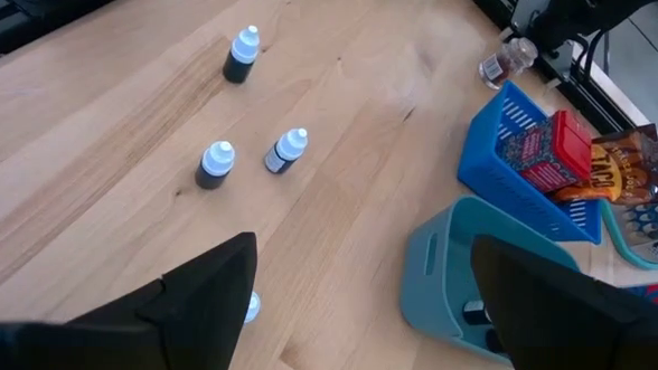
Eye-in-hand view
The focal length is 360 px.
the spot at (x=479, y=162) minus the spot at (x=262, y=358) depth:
0.108m
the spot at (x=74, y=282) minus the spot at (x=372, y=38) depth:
-0.192m
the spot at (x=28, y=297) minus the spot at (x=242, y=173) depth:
-0.078m
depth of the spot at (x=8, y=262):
0.180m
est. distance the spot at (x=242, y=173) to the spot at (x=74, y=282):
0.115m
